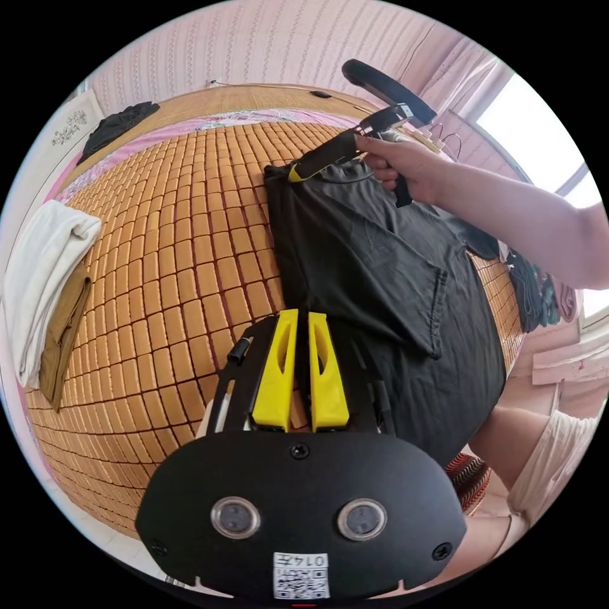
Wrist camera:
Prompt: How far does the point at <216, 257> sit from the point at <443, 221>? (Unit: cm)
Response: 48.5 cm

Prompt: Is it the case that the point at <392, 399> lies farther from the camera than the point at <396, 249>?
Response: no

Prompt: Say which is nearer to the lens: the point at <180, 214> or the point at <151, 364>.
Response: the point at <151, 364>

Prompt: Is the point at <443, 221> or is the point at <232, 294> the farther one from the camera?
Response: the point at <443, 221>

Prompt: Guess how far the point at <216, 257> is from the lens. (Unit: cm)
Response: 19.0 cm

